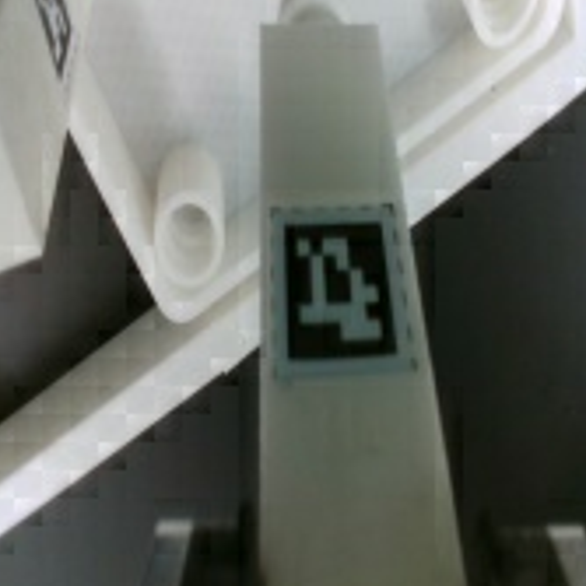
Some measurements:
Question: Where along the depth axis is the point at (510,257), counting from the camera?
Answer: 0.343 m

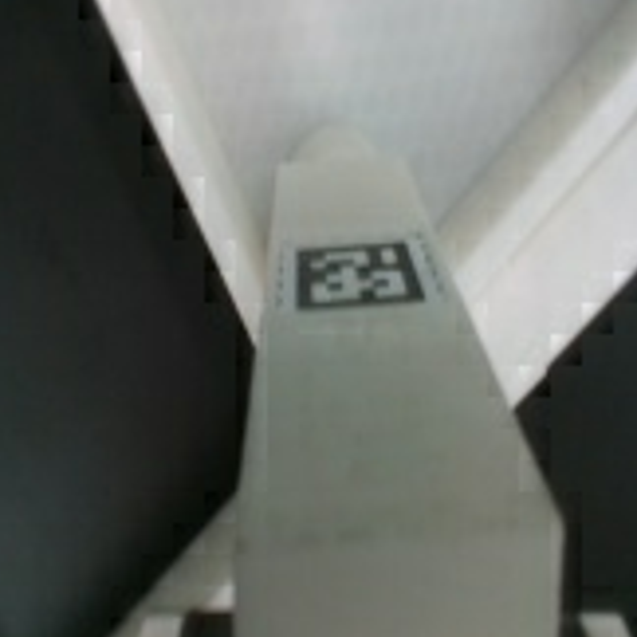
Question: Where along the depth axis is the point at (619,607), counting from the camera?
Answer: 0.217 m

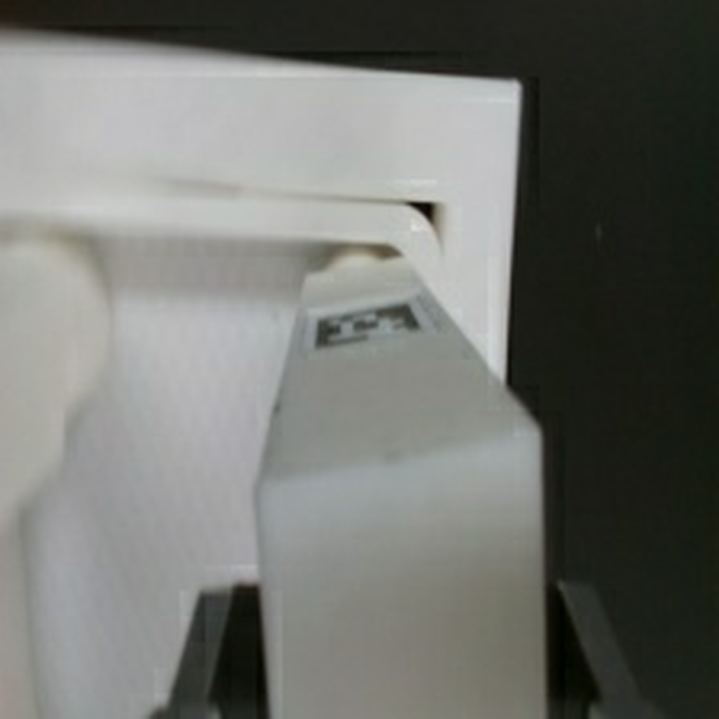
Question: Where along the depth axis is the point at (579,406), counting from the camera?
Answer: 0.189 m

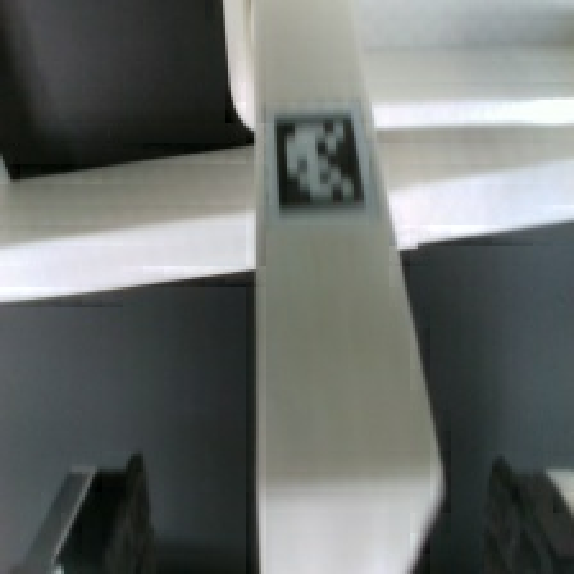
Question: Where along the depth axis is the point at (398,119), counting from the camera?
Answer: 0.176 m

